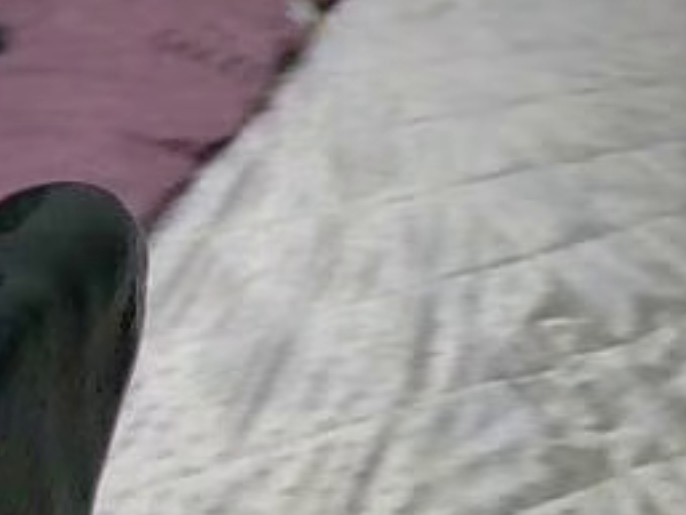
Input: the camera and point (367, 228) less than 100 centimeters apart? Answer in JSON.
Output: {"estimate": true}
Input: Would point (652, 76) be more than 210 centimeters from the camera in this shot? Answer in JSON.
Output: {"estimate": false}
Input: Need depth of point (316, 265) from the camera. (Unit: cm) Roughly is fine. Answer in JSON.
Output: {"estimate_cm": 72}
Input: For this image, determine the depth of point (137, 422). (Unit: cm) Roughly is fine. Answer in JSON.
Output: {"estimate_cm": 59}
